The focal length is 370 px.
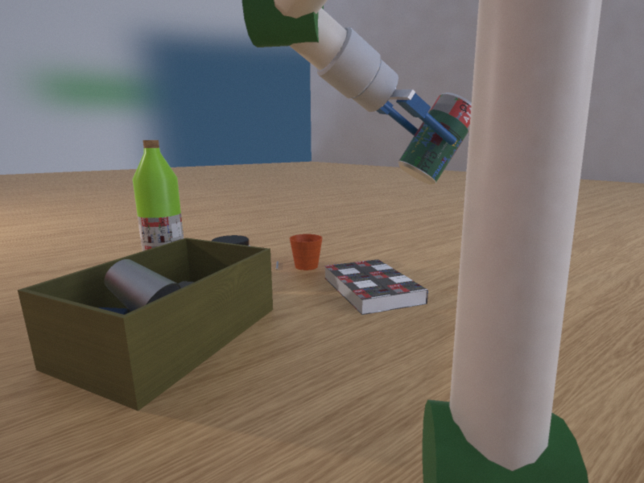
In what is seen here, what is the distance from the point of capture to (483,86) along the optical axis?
0.191 metres

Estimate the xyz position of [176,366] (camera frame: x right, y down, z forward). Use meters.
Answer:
(-0.191, 0.164, 0.488)

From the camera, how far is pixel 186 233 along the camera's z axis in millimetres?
1303

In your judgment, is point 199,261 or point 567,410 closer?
point 567,410

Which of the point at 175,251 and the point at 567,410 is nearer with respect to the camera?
the point at 567,410

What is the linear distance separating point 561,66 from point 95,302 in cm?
64.5

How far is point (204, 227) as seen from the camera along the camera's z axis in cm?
138.8

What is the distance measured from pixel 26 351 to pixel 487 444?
65.3 centimetres

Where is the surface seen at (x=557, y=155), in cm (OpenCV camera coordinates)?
(11.2, -4.1, 17.7)

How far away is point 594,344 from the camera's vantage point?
0.574 meters

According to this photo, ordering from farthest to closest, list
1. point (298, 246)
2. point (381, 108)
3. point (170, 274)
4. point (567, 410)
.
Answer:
1. point (298, 246)
2. point (170, 274)
3. point (381, 108)
4. point (567, 410)

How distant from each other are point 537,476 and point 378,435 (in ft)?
0.729

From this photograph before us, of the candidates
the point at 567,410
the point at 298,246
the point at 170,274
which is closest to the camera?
the point at 567,410

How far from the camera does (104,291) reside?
594mm

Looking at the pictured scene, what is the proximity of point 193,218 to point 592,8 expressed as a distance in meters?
1.531

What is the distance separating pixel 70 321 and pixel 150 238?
0.351m

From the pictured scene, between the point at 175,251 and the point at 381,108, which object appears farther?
the point at 175,251

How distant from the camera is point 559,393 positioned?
46.5 cm

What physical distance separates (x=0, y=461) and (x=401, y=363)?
0.463 metres

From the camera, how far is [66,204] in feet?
6.294

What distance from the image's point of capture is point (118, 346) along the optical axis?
0.424 metres

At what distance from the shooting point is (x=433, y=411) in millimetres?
233

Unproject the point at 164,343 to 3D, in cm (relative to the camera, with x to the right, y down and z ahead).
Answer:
(-19.7, 12.7, 46.5)
